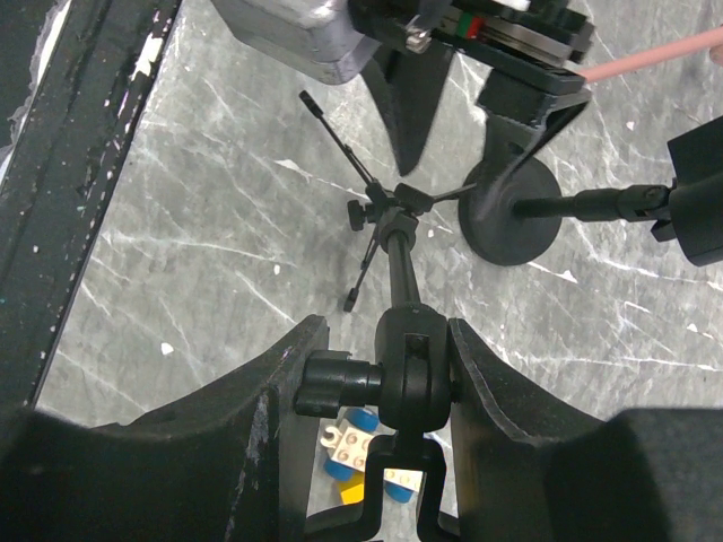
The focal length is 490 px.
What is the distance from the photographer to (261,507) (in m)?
0.081

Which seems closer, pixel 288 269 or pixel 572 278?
pixel 288 269

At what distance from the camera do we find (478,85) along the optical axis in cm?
45.2

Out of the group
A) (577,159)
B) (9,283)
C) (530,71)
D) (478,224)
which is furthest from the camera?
(577,159)

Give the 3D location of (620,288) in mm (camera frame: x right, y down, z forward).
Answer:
(286, 19, 517)

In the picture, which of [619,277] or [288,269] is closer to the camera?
[288,269]

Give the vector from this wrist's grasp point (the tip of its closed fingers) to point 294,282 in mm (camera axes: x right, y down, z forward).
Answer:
(-64, -8, 277)

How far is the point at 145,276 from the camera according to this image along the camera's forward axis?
0.396m

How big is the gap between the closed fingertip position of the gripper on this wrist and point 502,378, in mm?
59

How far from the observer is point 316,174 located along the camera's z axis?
42.2 centimetres

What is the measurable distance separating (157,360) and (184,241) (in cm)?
9.8

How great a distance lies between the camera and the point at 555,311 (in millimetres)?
497

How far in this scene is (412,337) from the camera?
0.134m

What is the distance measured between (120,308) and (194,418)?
13.97 inches

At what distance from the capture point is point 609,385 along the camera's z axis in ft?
1.723

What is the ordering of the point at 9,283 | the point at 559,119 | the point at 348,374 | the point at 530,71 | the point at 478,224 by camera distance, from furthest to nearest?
the point at 478,224 > the point at 9,283 > the point at 559,119 > the point at 530,71 > the point at 348,374

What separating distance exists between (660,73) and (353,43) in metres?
0.534

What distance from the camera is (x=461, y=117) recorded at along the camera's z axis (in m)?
0.451

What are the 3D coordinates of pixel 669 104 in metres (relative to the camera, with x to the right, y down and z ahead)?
(0.341, -0.185, 0.511)

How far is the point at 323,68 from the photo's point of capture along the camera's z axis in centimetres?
11.8

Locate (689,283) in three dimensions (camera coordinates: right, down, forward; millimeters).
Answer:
(386, 15, 543)

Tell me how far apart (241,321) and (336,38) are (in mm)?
336

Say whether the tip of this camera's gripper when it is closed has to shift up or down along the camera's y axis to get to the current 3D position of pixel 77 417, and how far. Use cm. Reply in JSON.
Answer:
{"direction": "down", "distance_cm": 9.4}

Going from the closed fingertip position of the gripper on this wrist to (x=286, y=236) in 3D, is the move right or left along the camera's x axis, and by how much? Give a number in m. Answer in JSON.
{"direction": "left", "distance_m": 0.070}

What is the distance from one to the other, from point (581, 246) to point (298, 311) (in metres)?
0.299

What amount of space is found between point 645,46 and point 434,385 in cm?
54.2

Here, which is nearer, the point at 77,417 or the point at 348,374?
the point at 348,374
